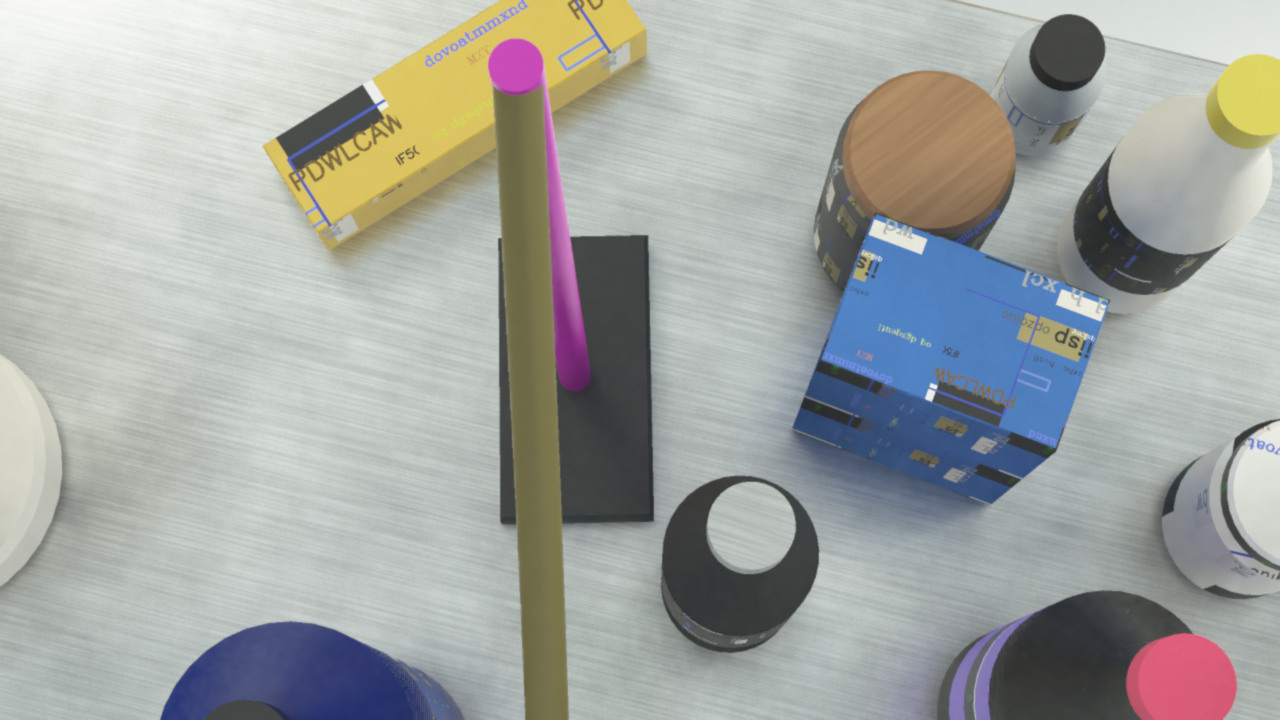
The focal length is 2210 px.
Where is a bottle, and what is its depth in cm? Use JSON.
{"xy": [737, 562], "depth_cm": 74.9}
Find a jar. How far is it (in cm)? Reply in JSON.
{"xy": [916, 166], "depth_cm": 87.0}
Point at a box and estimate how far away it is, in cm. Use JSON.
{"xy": [949, 362], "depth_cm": 82.7}
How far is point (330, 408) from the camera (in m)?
0.994
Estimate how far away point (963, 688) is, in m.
0.890
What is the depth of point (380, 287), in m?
1.004
